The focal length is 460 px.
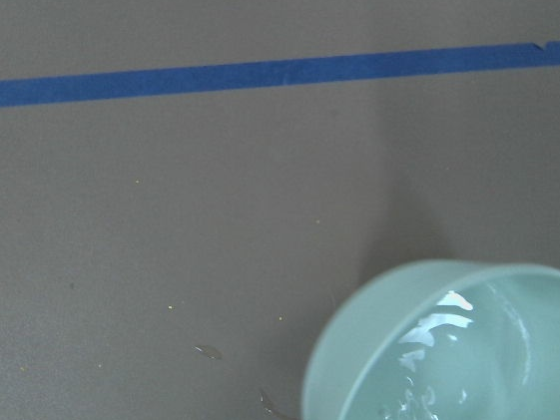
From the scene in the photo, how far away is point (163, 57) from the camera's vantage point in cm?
18.5

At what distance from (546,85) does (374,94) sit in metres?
0.076

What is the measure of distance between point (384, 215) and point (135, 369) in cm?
13.4

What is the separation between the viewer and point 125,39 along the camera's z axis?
0.598 ft

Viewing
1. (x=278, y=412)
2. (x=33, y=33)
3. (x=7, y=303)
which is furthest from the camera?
(x=278, y=412)

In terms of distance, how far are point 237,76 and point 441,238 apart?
11.6cm

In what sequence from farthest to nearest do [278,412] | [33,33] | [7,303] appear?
[278,412] > [7,303] > [33,33]

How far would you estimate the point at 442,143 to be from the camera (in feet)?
0.657

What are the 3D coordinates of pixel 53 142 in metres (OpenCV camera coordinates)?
(-0.092, -0.028, 0.190)

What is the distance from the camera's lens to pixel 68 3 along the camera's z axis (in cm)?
17.8

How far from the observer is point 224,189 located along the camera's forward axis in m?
0.199

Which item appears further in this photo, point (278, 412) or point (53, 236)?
point (278, 412)

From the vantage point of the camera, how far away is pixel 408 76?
193 mm

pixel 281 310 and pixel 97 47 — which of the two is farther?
pixel 281 310

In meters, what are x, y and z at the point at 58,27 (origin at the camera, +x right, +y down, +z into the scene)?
(-0.086, -0.071, 0.180)

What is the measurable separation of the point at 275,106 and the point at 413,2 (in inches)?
2.76

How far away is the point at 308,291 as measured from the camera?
0.697 ft

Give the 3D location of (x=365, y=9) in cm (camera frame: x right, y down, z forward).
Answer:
(3.5, -8.1, 18.5)

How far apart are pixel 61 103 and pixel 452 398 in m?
0.209

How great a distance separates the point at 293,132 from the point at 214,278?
74mm

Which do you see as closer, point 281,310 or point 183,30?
point 183,30

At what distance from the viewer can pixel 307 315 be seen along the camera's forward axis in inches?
8.47

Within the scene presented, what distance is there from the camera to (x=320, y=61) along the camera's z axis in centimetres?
18.9
